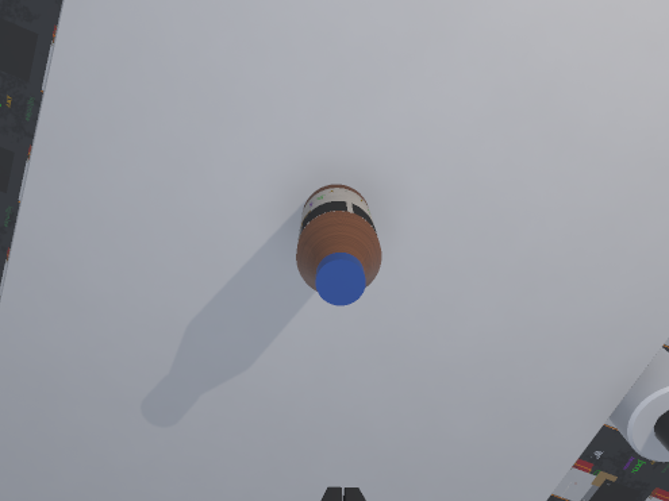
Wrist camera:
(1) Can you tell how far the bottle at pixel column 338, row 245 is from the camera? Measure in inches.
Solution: Roughly 13.1 inches
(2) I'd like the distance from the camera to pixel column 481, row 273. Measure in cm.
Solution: Roughly 47.4 centimetres
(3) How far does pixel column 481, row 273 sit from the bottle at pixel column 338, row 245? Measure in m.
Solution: Roughly 0.192 metres
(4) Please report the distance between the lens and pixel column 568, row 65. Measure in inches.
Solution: Roughly 16.5 inches
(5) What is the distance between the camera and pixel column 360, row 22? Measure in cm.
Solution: Roughly 40.6 centimetres
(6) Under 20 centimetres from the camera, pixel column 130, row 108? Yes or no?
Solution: No
